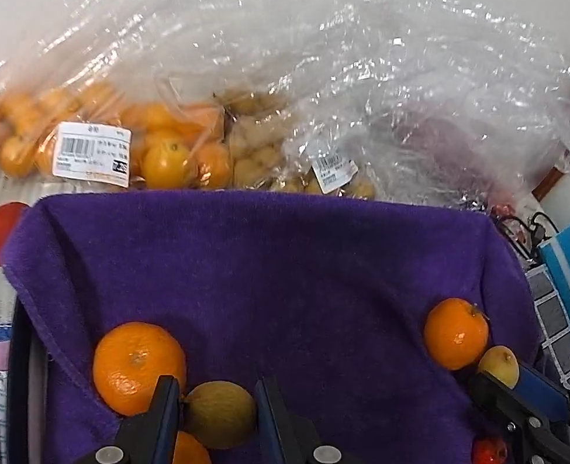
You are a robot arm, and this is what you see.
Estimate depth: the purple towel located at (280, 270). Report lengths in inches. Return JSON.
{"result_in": 8.1}

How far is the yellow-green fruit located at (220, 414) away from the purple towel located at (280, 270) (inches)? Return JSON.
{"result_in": 4.4}

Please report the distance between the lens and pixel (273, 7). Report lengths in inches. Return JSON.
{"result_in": 8.2}

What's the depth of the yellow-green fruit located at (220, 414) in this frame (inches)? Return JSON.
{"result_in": 4.0}

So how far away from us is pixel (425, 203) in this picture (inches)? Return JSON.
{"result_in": 10.8}

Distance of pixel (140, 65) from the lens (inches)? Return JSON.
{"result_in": 7.8}

